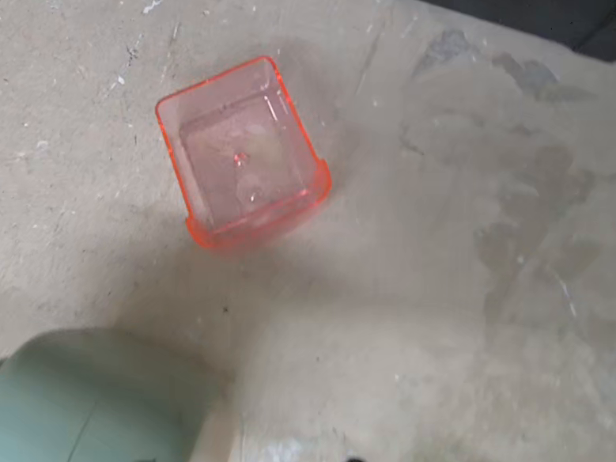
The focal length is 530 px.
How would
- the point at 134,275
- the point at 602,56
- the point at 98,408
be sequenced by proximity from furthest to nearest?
the point at 602,56 → the point at 134,275 → the point at 98,408

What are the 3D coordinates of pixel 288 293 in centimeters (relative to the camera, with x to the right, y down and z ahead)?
(-1.0, 2.3, 22.2)

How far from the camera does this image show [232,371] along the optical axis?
0.22 m

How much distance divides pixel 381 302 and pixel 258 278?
50mm

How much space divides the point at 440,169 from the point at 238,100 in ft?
0.30

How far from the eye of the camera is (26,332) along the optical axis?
0.21 meters

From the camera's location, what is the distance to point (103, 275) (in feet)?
0.72

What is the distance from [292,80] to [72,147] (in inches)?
4.05

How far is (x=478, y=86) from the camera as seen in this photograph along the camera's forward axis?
0.24 metres

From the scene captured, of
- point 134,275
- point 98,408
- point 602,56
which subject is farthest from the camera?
point 602,56

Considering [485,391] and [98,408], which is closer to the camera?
[98,408]

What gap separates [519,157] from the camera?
0.24 m

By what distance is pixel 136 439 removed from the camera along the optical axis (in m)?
0.13

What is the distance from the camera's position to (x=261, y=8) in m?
0.24

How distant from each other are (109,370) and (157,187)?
0.10 m

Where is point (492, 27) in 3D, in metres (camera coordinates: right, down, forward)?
(0.080, -0.086, 0.244)

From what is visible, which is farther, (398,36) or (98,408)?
(398,36)

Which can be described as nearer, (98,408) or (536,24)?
(98,408)

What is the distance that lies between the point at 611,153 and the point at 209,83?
0.17 meters

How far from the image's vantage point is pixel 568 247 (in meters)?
0.23

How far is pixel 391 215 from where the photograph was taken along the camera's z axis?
9.01 inches

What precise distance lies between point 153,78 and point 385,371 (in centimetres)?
15.3

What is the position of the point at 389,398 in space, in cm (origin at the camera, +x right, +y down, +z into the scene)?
(3.0, 6.0, 21.9)
